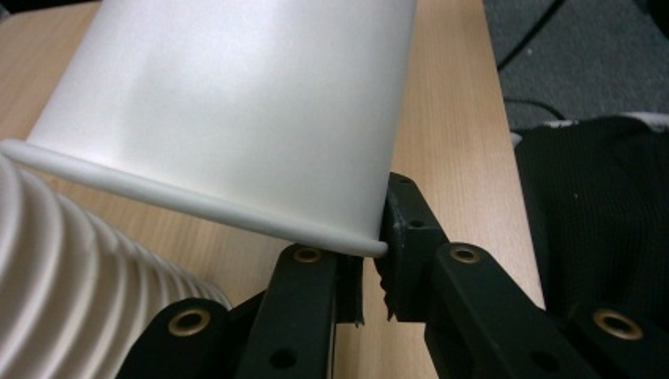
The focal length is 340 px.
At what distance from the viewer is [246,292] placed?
0.201 meters

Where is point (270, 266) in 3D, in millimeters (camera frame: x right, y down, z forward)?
(-39, 46, 207)

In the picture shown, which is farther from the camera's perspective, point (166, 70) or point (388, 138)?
point (388, 138)

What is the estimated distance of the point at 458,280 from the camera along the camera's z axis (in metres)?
0.065

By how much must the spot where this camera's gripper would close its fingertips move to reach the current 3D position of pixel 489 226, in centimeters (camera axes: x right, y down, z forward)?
(7.9, 1.4, 8.1)

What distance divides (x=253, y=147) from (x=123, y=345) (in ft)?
0.296

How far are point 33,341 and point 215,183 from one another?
68 millimetres

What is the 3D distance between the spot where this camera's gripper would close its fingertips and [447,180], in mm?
119

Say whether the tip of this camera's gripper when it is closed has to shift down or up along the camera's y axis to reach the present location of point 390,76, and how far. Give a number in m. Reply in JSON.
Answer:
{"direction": "up", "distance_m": 0.035}

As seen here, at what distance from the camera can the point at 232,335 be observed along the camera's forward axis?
0.204 feet

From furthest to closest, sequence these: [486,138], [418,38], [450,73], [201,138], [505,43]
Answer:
[505,43], [418,38], [450,73], [486,138], [201,138]

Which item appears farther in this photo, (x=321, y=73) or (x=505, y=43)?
(x=505, y=43)

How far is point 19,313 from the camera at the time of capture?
81 millimetres

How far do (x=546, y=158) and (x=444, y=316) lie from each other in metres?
0.198

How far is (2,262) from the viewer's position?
78mm

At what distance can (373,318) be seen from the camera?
0.180 m

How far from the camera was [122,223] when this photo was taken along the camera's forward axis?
0.808ft

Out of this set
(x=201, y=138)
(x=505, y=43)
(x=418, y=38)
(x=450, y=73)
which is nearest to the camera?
(x=201, y=138)

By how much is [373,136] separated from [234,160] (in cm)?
3.3

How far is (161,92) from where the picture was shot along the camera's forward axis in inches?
2.46

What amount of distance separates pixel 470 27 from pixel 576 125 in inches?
4.54

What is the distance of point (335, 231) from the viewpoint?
0.071 m

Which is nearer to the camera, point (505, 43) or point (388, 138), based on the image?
point (388, 138)

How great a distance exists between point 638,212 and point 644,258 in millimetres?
27

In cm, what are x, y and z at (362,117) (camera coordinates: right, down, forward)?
(0.6, -1.6, 7.7)

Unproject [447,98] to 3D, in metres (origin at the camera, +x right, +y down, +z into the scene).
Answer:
(0.082, -0.067, 0.250)

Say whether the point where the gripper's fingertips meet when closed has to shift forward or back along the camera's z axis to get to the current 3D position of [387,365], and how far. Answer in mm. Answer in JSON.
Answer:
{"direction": "forward", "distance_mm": 55}
